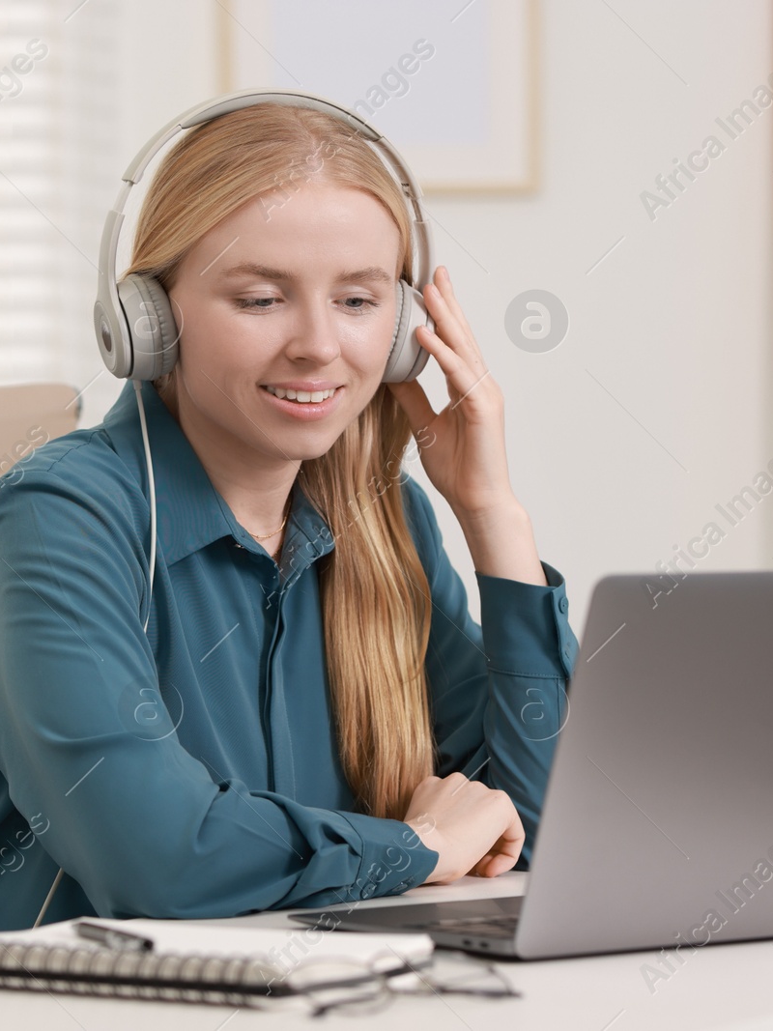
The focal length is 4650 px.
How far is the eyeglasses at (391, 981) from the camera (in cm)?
303.5
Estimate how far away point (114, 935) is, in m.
3.074
